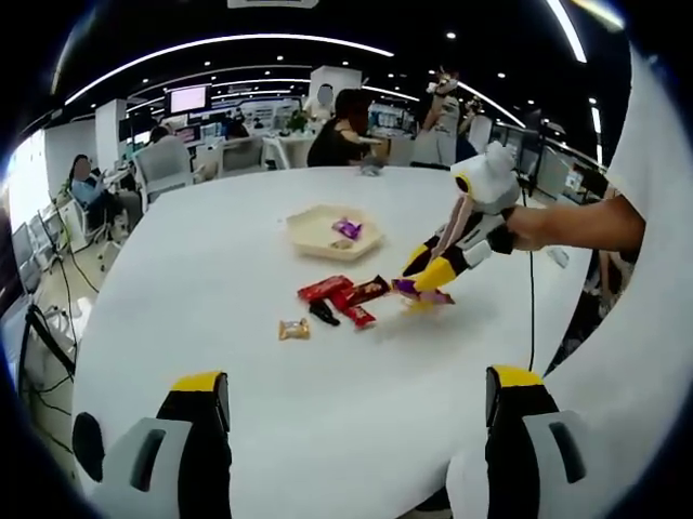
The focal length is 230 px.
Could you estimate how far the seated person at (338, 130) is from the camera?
42.3 in

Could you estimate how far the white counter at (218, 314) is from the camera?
11.6 in

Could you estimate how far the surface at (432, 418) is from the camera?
7.9 in

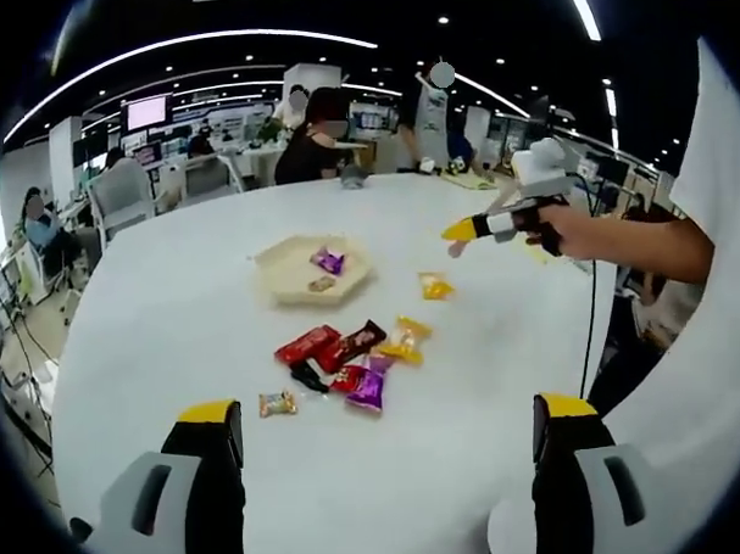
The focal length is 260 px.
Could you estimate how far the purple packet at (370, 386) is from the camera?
10.2 in

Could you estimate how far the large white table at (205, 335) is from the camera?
12.4 in

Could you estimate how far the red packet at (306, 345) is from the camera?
12.0 in

